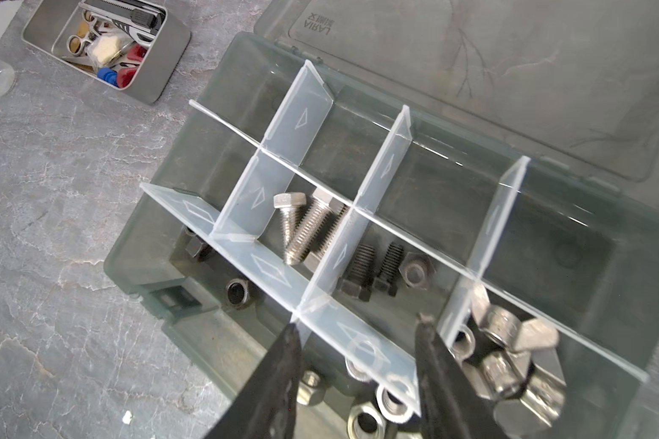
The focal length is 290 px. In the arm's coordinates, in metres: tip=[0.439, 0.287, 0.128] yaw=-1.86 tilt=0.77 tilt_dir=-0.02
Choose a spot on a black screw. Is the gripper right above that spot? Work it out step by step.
Black screw: pixel (355, 283)
Where the gripper would land: (393, 303)
Offset right in the image ≈ -0.023 m
Offset up in the image ≈ 0.013 m
Image right, in the arm's axes = (cos(yaw), sin(yaw)) = (cos(-1.86), sin(-1.86)) = (-0.285, -0.958)
Image up, in the arm's axes = (-sin(yaw), cos(yaw)) = (0.958, -0.285)
Move = offset right · image right + offset up · image up = -0.023 · (-0.285, -0.958) + 0.013 · (0.958, -0.285) = (0.019, 0.018) m
Target = tip + move = (0.439, 0.287) + (0.019, 0.018) = (0.458, 0.305) m
Distance to move = √(0.019² + 0.018²) = 0.026 m
Lined up (within 0.02 m)? 0.026 ≥ 0.02, so no
